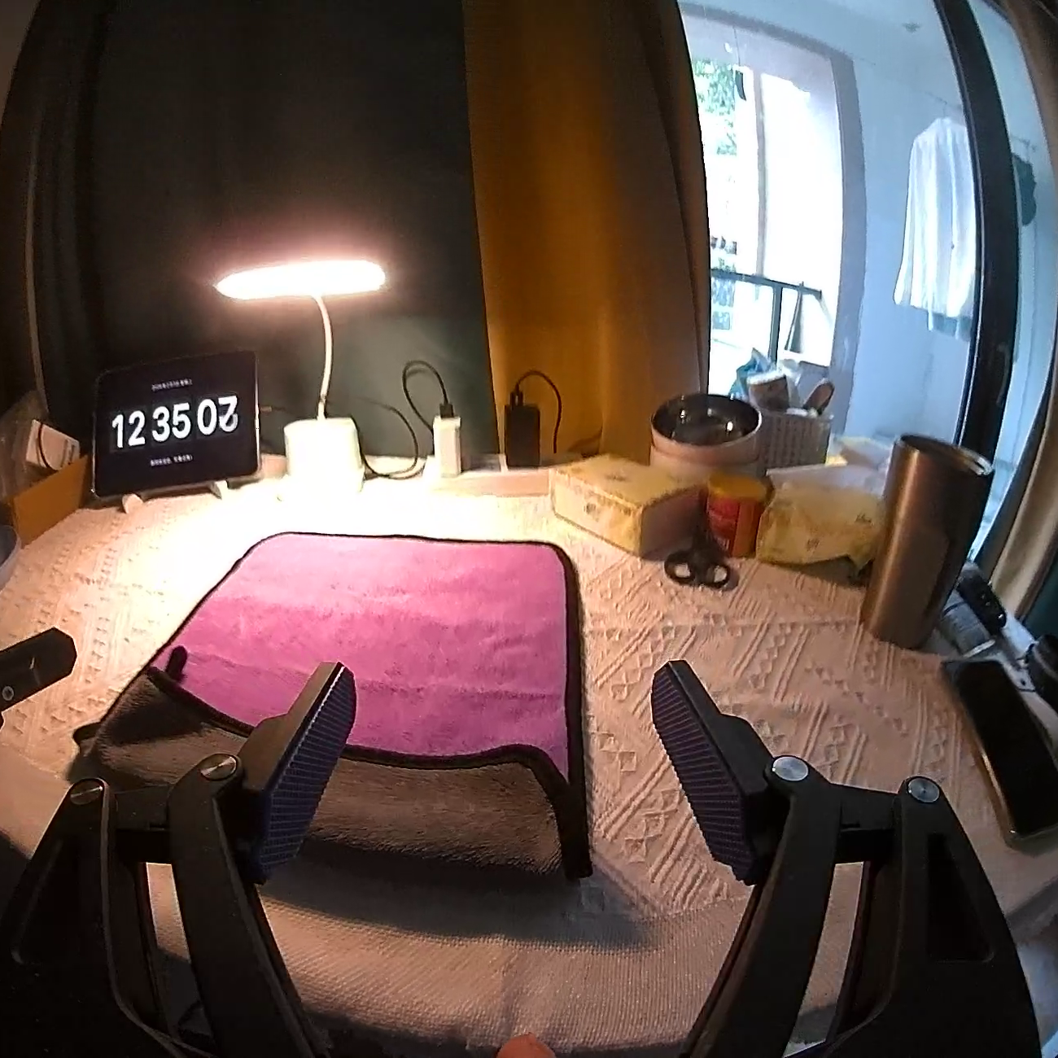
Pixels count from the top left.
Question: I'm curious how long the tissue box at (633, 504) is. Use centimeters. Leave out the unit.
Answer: 14.9

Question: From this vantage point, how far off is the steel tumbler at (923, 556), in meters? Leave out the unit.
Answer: 0.266

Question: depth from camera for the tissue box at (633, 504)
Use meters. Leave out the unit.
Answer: 0.423

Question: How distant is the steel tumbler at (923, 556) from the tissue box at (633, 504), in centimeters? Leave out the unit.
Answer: 24.9

